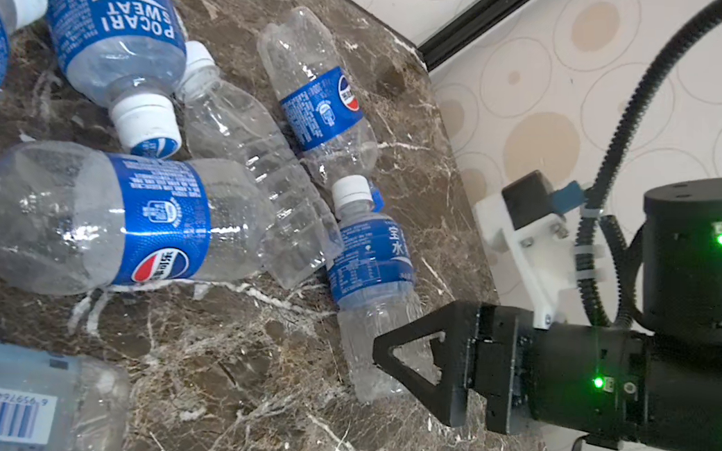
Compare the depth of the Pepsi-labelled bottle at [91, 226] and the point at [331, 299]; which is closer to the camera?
the Pepsi-labelled bottle at [91, 226]

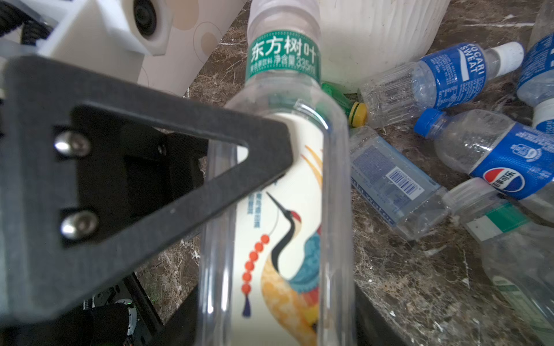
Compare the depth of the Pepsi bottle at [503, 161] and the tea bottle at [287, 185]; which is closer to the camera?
the tea bottle

